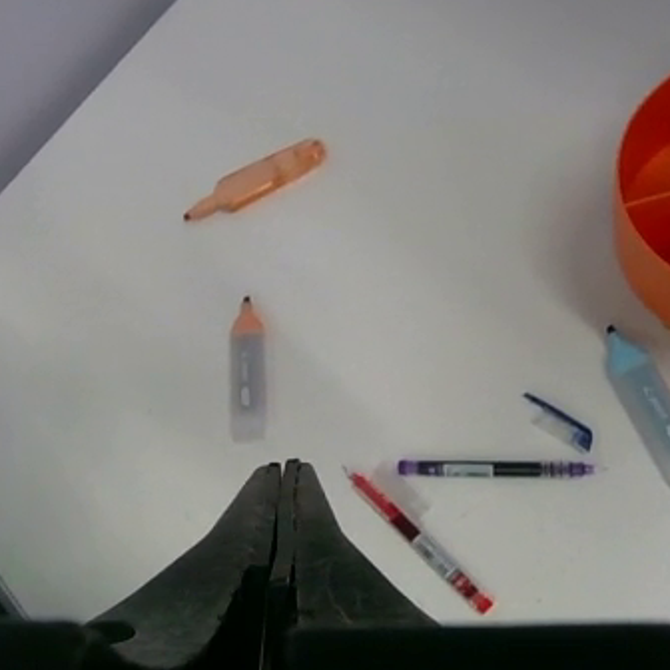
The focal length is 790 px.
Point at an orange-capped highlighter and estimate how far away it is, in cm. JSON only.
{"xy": [240, 188], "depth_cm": 58.4}
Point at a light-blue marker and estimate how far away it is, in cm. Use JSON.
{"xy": [665, 431], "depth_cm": 44.2}
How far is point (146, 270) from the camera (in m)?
0.60
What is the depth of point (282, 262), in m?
0.56
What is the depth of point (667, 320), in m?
0.45
